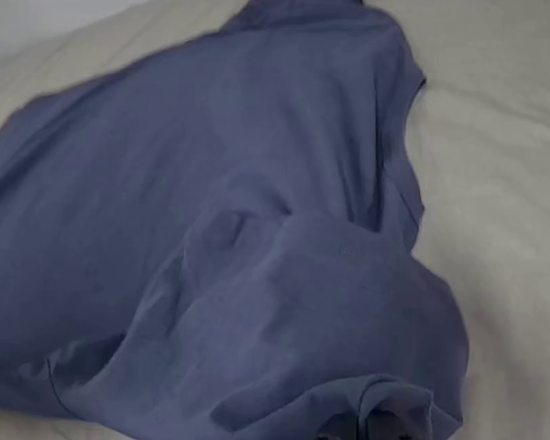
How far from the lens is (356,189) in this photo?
24.6 cm

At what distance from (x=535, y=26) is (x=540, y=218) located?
0.30 metres

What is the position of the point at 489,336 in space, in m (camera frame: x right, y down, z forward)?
(0.105, 0.058, 0.166)

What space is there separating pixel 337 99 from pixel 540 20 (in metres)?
0.29

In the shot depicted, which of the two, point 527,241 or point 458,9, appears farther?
point 458,9

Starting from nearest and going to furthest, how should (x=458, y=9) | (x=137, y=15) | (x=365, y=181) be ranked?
(x=365, y=181) < (x=458, y=9) < (x=137, y=15)

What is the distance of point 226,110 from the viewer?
349 mm

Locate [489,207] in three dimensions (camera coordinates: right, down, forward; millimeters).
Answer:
(132, -10, 215)

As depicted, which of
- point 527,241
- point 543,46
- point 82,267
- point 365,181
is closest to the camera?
point 527,241

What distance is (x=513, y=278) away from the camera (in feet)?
0.59

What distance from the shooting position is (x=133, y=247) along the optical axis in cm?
28.1

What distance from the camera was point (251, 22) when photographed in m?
0.47

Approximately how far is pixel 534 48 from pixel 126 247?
42.2 centimetres

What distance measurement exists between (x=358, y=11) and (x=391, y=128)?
23.4 cm

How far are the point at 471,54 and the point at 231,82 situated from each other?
24.0 centimetres

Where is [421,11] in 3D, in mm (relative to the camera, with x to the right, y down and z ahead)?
(170, -270, 423)

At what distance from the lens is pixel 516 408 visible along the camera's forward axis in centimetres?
13.9

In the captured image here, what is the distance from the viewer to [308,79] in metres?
0.34

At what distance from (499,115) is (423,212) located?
0.12 meters

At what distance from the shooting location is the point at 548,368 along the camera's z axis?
0.472ft

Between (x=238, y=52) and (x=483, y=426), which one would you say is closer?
(x=483, y=426)

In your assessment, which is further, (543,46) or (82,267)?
(543,46)

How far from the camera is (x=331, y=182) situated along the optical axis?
0.25 m
